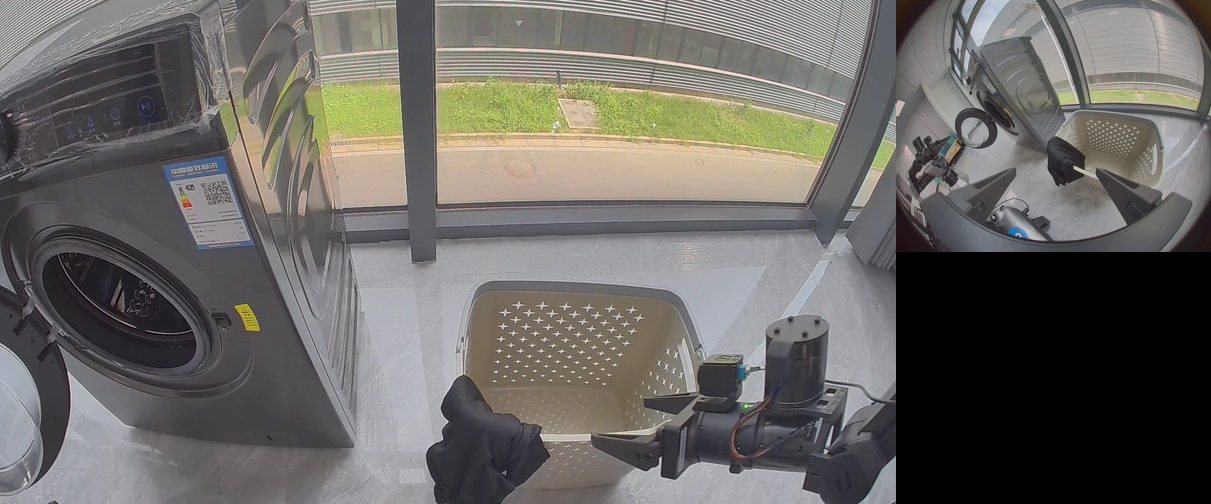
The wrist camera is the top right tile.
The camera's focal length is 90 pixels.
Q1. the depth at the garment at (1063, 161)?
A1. Depth: 25.8 cm.

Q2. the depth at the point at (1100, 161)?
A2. Depth: 49.9 cm.

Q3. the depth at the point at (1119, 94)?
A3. Depth: 65.0 cm.

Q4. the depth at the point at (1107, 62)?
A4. Depth: 50.0 cm.

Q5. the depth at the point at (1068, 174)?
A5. Depth: 27.6 cm.

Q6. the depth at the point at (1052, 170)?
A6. Depth: 29.0 cm.

